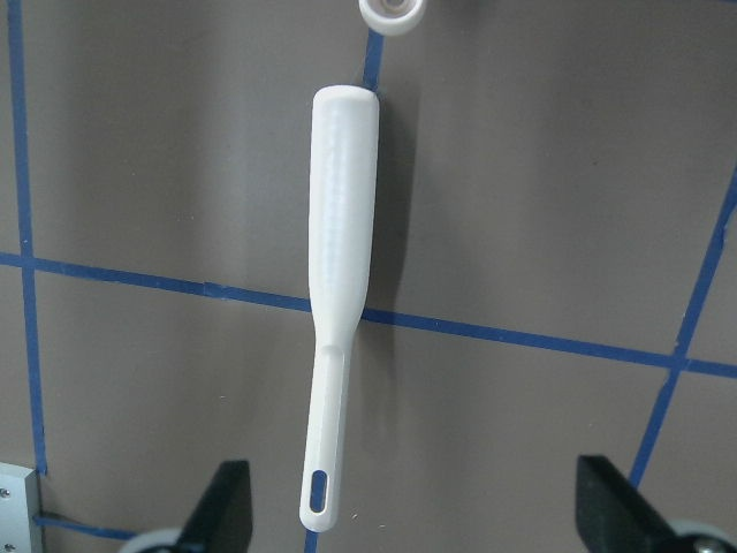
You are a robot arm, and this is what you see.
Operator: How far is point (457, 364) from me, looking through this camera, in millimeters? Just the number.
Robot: 395
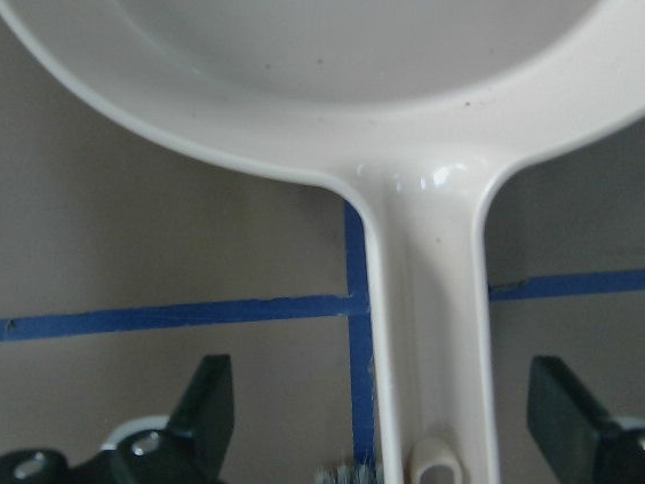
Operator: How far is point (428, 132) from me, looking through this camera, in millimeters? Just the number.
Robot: 174
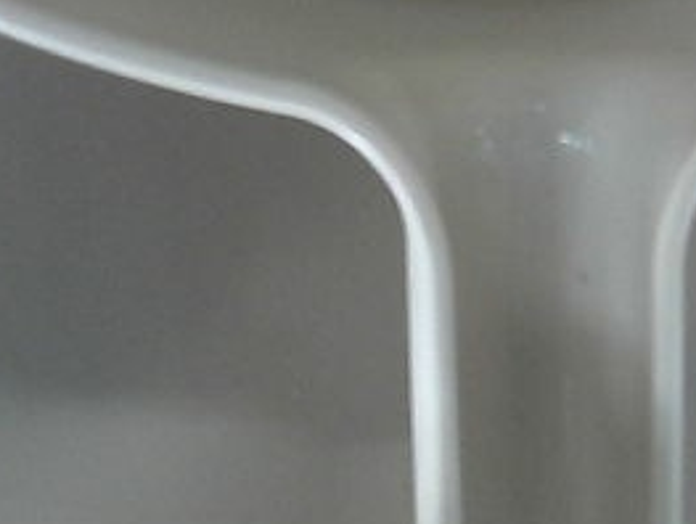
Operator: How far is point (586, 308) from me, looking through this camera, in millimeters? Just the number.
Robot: 141
